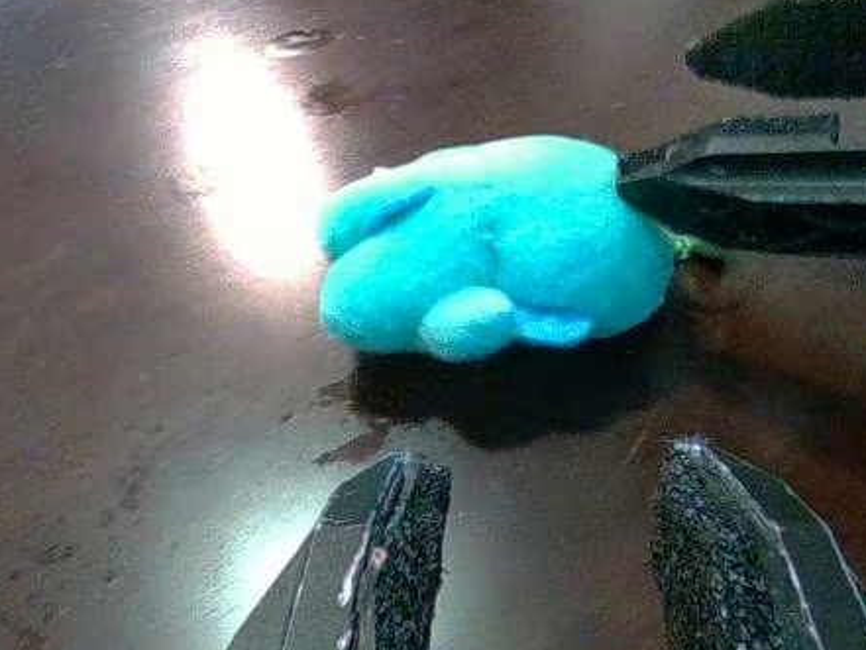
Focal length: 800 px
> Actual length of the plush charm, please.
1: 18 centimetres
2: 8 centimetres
2
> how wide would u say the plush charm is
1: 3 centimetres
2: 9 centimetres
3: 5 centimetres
3
